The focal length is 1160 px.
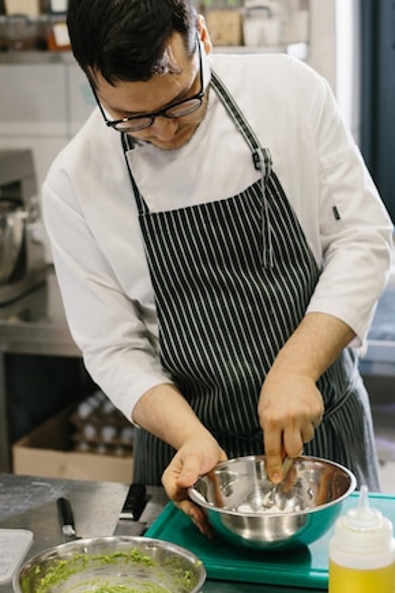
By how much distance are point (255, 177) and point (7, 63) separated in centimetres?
154

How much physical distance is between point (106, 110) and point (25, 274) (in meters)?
1.77

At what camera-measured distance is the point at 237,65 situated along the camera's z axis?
1.98 metres

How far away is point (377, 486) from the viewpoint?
2.16m

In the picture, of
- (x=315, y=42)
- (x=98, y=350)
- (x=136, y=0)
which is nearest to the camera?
(x=136, y=0)

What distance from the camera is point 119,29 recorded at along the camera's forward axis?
1527 millimetres

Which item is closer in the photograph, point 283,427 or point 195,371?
point 283,427

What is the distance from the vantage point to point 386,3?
3596 mm

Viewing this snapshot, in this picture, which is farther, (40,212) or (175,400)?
(40,212)

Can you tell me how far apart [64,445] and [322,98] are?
5.79ft

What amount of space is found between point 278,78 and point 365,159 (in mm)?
1754

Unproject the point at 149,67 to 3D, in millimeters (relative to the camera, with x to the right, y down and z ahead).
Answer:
(-66, -311, 1561)

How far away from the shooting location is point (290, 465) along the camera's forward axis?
1689 mm

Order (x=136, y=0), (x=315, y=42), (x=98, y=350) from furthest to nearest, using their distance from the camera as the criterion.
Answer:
(x=315, y=42) → (x=98, y=350) → (x=136, y=0)

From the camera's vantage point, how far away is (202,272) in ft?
6.34

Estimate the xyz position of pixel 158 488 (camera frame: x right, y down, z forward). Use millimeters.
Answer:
(-63, 312, 1884)

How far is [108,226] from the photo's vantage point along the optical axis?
1904mm

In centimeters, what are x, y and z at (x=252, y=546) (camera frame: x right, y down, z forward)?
(7, 34, 157)

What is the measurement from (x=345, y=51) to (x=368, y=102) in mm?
327

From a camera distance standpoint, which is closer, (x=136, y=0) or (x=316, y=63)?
(x=136, y=0)

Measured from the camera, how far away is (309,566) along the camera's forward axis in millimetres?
1566

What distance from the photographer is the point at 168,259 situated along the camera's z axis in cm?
191

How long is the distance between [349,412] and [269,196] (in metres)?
0.42
